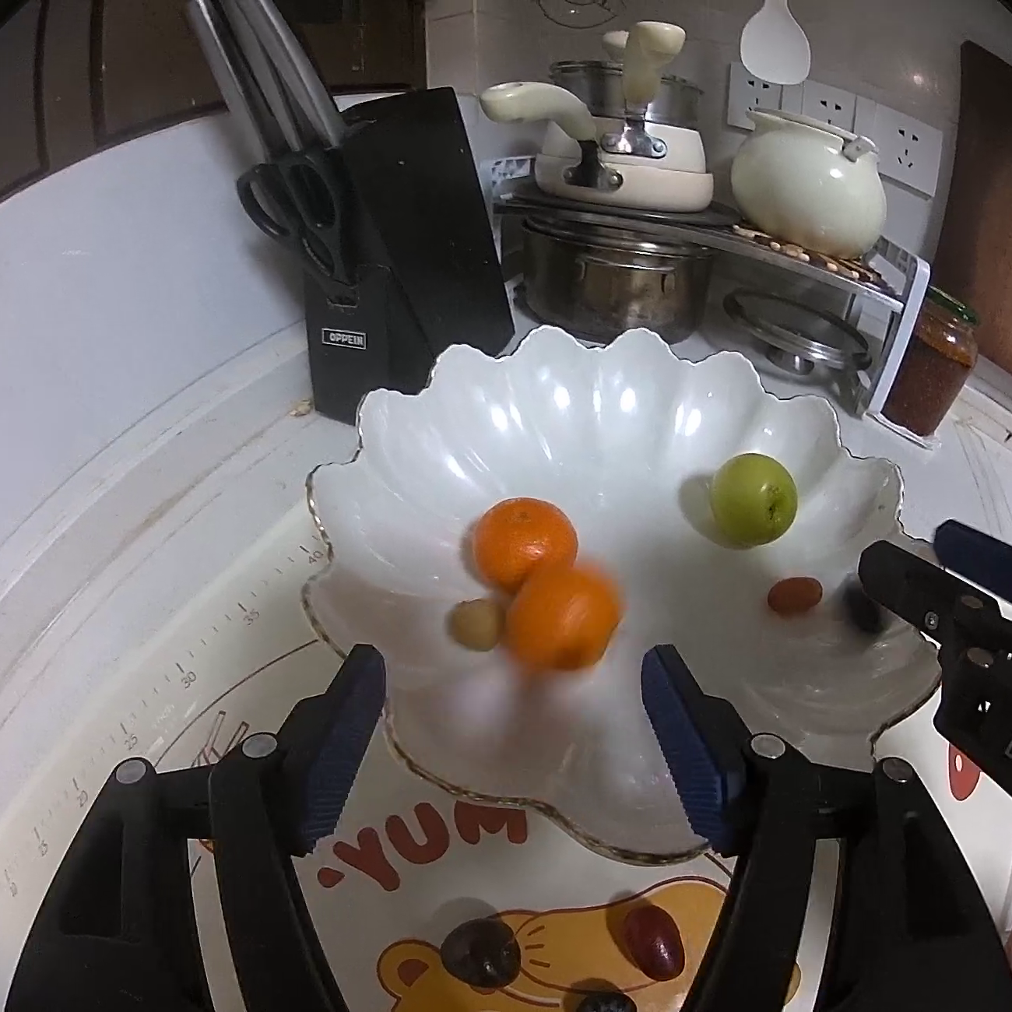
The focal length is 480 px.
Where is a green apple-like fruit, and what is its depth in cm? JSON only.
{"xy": [754, 500], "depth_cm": 21.6}
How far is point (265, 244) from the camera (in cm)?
26.9
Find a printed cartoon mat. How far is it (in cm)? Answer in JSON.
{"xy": [433, 849], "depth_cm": 15.2}
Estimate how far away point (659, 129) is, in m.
0.288
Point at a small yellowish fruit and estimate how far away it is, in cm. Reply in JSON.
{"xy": [476, 623], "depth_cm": 20.0}
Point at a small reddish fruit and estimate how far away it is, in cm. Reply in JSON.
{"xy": [795, 596], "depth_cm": 20.4}
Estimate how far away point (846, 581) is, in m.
0.201
